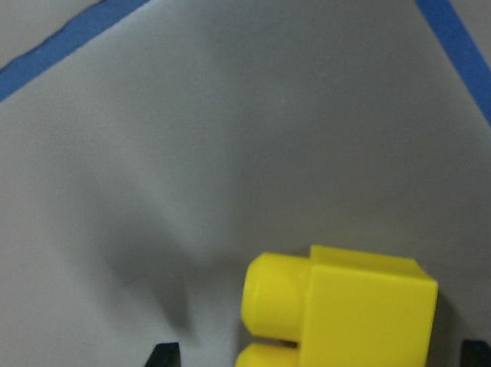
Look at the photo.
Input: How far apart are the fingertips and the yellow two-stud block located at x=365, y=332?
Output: 39 mm.
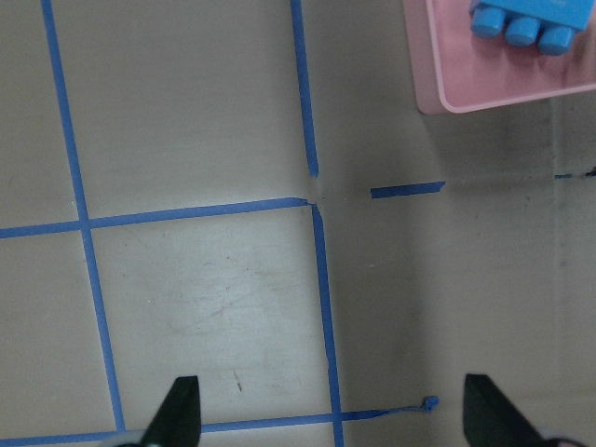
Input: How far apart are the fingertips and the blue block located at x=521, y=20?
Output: 313 mm.
